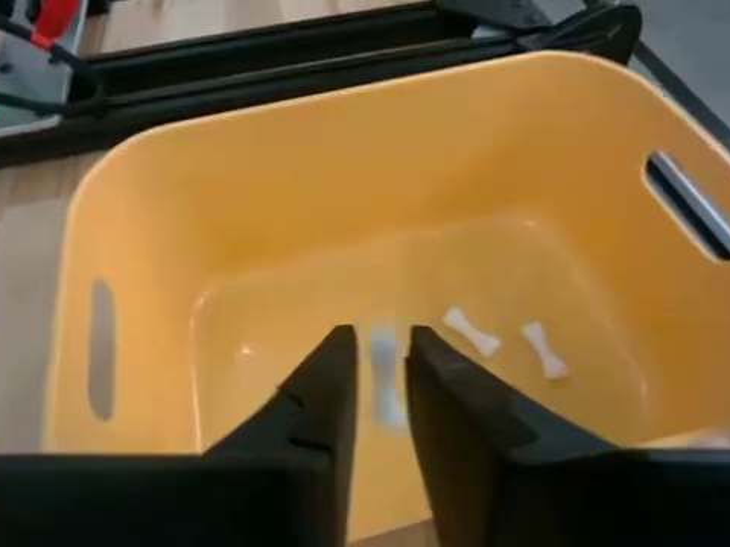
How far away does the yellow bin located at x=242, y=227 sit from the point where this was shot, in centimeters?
21.1cm
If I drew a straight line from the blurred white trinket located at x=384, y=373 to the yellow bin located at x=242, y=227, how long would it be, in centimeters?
8.6cm
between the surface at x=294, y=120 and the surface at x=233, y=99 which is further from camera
the surface at x=233, y=99
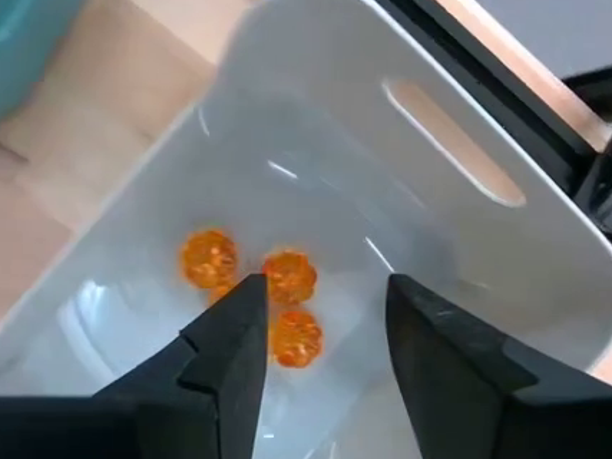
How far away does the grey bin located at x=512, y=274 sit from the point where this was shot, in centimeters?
16.9cm
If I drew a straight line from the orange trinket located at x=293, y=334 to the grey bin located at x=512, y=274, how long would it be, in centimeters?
8.7cm
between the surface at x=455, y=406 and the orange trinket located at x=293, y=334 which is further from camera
the orange trinket located at x=293, y=334
